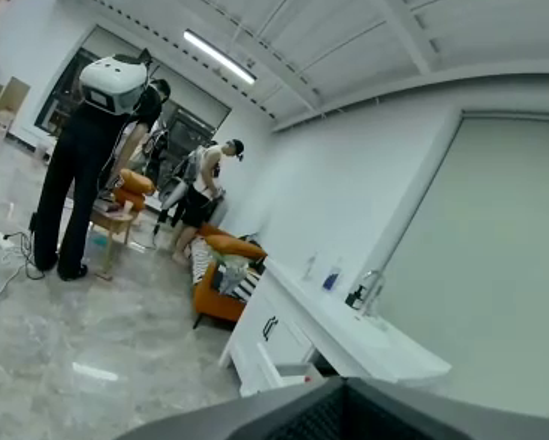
The image puts the surface at (x=498, y=157) at a depth of 1.01 metres.
The distance between the lens and the surface at (x=416, y=222) is 1.35 metres.
The distance from the camera to the surface at (x=145, y=291) is 1.82 metres.
